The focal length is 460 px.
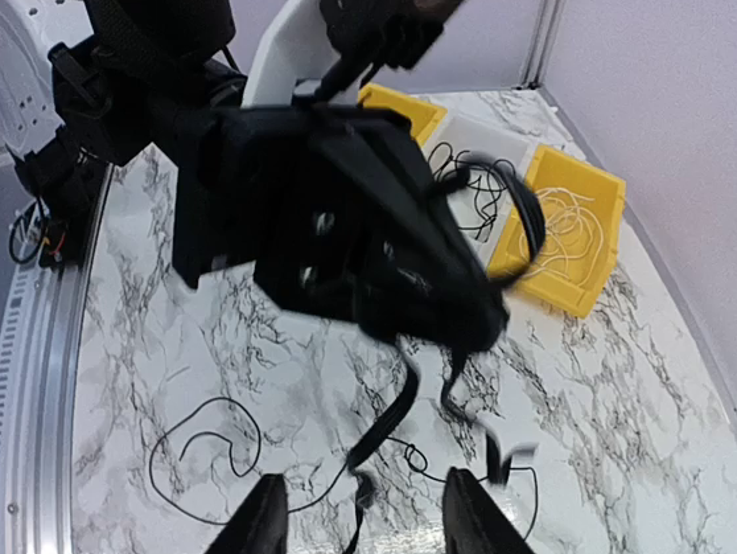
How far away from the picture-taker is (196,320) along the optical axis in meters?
0.457

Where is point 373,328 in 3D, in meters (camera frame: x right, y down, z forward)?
(0.002, 0.017, 0.149)

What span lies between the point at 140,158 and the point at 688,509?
82.4 cm

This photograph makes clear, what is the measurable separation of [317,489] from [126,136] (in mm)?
315

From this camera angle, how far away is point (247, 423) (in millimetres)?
399

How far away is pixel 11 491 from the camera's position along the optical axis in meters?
0.333

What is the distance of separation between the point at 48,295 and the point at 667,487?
2.395 feet

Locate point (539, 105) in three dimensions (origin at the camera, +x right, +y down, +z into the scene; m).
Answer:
(0.289, -0.287, 0.694)

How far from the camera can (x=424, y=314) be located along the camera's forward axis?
140mm

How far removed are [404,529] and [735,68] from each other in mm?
571

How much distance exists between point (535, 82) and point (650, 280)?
1.494 ft

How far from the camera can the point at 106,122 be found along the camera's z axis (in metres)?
0.200

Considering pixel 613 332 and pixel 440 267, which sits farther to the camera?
pixel 613 332

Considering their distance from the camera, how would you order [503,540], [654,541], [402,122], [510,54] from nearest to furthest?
[503,540] → [402,122] → [654,541] → [510,54]

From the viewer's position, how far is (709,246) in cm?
44.3

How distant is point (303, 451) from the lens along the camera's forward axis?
38.7 cm

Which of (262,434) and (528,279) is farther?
(528,279)

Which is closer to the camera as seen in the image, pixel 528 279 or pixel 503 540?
pixel 503 540

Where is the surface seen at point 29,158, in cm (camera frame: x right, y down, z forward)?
(-37.9, -13.0, 39.9)

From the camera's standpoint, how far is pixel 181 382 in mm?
417

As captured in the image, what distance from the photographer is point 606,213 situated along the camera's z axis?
47.6 centimetres

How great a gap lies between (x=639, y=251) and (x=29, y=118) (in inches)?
29.14

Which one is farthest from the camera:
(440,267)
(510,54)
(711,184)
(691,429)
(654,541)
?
(510,54)
